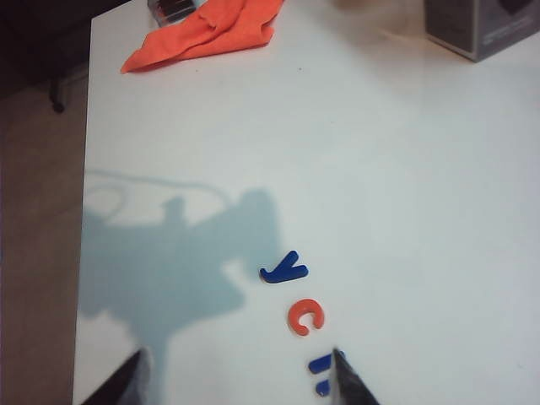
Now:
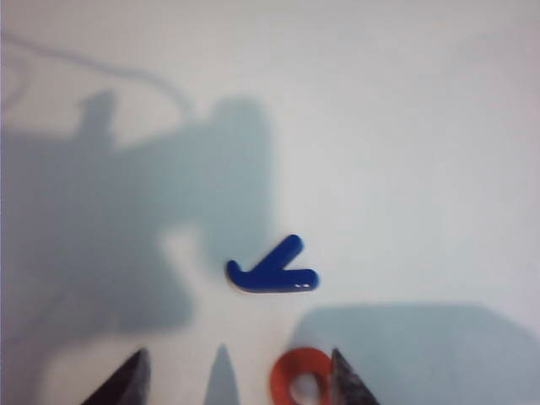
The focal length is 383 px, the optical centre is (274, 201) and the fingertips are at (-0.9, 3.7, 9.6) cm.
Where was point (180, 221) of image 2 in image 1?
[230, 256]
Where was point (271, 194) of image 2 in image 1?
[278, 233]
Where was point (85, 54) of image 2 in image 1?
[160, 178]
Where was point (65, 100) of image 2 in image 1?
[152, 205]
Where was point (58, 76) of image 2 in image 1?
[145, 192]
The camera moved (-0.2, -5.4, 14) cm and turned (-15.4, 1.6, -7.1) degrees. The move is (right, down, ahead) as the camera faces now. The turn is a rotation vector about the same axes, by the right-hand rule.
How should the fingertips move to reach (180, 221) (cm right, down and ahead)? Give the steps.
In image 1: (230, 256)
Lens distortion: small
Corrected for the turn = (230, 256) rotated by (15.4, -1.6, 7.1) degrees = (219, 146)
Disparity in y = 146 - 221 = -75 px
Pixels from centre = 146 - 201 = -55 px
Depth = (focal length · move down - pixels from centre · move ahead) / disparity = (383 · (-5.4) - (-55) · 14) / (-75) = (-2068.2 - (-770)) / (-75) = -1298.2 / (-75) = 17.3 cm
Right of the camera = (x - centre x) · depth / focal length = (180 - 274) · 17.3 / 383 = -4.2 cm
Down from the camera = (y - centre y) · depth / focal length = (221 - 201) · 17.3 / 383 = 0.9 cm
From the fingertips = (right, down, depth) - fingertips = (-4.2, 0.9, 17.3) - (-0.9, 3.7, 9.6) = (-3.3, -2.8, 7.7) cm
Between the fingers? no
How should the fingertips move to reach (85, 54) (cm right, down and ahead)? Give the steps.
In image 1: (160, 178)
Lens distortion: small
Corrected for the turn = (160, 178) rotated by (15.4, -1.6, 7.1) degrees = (152, 54)
Disparity in x = 152 - 85 = 67 px
Pixels from centre = 152 - 274 = -122 px
Depth = (focal length · move right - pixels from centre · move ahead) / disparity = (383 · (-0.2) - (-122) · 14) / 67 = (-76.6 - (-1708)) / 67 = 1631.4 / 67 = 24.3 cm
Right of the camera = (x - centre x) · depth / focal length = (85 - 274) · 24.3 / 383 = -12.0 cm
Down from the camera = (y - centre y) · depth / focal length = (54 - 201) · 24.3 / 383 = -9.3 cm
From the fingertips = (right, down, depth) - fingertips = (-12.0, -9.3, 24.3) - (-0.9, 3.7, 9.6) = (-11.1, -13.0, 14.7) cm
Between the fingers? no
